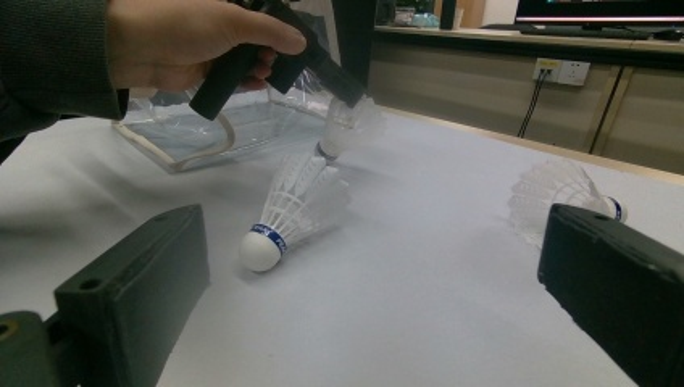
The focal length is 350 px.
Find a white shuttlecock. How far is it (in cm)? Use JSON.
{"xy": [307, 199], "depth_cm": 22.9}
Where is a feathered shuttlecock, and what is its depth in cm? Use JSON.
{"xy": [557, 181], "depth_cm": 26.0}
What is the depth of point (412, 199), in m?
0.305
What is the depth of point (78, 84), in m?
0.212
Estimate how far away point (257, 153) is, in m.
0.391
